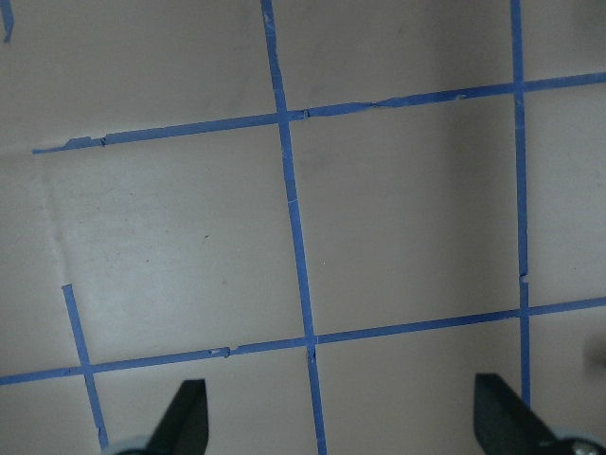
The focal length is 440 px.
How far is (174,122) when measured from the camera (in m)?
0.43

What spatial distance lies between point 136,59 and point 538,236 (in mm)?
448

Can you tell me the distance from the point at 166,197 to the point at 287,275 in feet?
0.49

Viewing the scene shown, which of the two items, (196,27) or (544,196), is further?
(544,196)

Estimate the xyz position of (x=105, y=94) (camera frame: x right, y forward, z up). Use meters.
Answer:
(-0.194, 0.428, 0.129)

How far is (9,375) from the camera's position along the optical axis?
1.582 feet

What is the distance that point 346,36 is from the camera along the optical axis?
425 millimetres

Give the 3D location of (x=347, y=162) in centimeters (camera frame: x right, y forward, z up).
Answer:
(4.4, 44.8, 6.6)

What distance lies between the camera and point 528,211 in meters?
0.47

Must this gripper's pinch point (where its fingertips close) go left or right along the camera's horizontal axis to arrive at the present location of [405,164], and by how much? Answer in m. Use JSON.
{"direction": "right", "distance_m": 0.091}

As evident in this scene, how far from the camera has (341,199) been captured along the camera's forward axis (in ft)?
1.50

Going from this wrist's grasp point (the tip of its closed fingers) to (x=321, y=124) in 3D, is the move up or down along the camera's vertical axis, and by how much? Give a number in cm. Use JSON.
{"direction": "up", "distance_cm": 16.0}

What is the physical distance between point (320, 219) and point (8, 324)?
0.35 metres

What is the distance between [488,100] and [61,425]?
22.86 inches

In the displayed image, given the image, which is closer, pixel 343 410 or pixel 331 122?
pixel 331 122

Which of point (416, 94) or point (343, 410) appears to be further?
point (343, 410)

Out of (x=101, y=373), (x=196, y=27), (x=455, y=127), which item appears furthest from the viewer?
(x=101, y=373)

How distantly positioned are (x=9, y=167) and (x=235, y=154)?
0.739ft

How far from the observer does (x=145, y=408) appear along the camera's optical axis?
1.625ft

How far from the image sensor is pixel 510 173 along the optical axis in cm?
45.6

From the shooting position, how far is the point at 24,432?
0.50 meters

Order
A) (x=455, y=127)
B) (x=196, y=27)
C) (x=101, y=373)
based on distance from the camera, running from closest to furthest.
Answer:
(x=196, y=27) < (x=455, y=127) < (x=101, y=373)

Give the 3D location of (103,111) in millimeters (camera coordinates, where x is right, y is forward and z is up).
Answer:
(-197, 431, 114)

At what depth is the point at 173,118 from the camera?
1.424 feet

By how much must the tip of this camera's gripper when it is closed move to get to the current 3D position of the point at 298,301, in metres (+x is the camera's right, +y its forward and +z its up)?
(-0.019, 0.316, -0.023)

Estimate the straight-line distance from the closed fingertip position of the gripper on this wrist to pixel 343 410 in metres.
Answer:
0.38

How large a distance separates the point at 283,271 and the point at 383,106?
198 mm
